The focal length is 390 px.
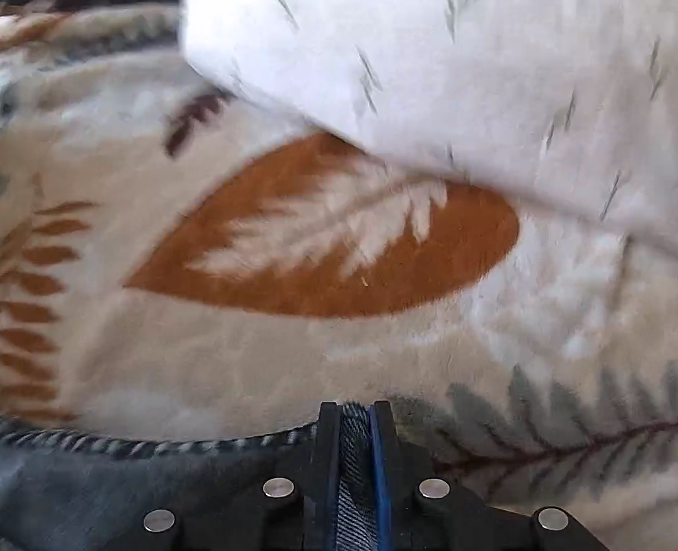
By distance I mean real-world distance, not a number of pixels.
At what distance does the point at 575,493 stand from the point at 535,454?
0.074 ft

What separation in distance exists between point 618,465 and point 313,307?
13.6 centimetres

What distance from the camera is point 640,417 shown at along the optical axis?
0.373 ft

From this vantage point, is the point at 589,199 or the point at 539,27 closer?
the point at 539,27

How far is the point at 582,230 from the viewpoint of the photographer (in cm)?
15.1

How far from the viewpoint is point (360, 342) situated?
0.14 meters

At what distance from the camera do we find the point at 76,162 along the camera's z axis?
19.4 cm

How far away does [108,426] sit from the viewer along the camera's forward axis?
4.92 inches

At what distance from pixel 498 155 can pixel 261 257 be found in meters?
0.11

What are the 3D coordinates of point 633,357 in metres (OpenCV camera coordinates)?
(0.125, 0.031, 0.126)

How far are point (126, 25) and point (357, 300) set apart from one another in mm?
273

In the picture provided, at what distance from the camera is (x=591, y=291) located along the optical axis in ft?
0.45

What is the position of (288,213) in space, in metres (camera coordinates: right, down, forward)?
(-0.022, -0.027, 0.166)

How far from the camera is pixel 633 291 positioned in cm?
13.9

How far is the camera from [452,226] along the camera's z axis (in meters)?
0.16

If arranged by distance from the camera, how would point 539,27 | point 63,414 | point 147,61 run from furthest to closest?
point 147,61, point 63,414, point 539,27

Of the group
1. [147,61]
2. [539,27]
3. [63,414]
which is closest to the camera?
[539,27]

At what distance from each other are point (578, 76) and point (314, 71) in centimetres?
10.6

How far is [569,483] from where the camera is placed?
0.10 meters

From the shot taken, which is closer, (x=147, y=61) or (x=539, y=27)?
(x=539, y=27)

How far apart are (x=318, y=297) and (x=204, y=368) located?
0.05m

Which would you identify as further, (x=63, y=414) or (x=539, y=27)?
(x=63, y=414)

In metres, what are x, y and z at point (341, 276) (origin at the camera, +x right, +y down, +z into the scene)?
(0.001, 0.000, 0.151)
